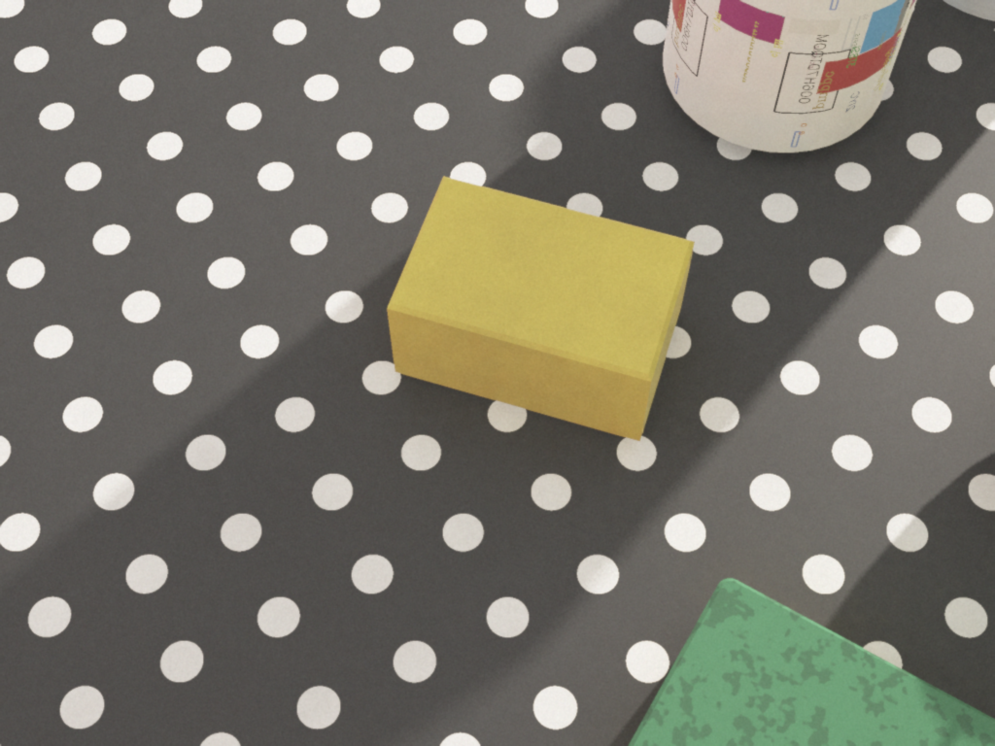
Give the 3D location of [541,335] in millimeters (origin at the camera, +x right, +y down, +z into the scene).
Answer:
(11, -9, 341)

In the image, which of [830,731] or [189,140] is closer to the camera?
[830,731]

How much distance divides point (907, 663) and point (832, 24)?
15.9 centimetres

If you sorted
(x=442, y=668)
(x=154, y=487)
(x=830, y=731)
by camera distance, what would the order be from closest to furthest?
1. (x=830, y=731)
2. (x=442, y=668)
3. (x=154, y=487)

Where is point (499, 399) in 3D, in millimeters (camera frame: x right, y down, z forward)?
(1, 7, 368)

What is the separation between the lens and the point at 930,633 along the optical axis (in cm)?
33.9

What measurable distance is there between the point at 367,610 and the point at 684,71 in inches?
6.87

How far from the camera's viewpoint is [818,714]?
0.30 m

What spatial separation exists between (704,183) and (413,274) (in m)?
0.10

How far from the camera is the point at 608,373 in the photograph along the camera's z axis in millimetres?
339

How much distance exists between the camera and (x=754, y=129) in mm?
396

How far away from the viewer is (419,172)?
1.334 ft

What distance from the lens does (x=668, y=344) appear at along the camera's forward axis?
367 millimetres

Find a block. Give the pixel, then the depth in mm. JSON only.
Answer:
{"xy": [539, 306], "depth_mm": 345}

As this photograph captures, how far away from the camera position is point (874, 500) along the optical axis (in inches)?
14.01

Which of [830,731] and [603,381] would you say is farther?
[603,381]

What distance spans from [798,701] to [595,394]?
8.9cm

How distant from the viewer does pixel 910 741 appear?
0.981ft
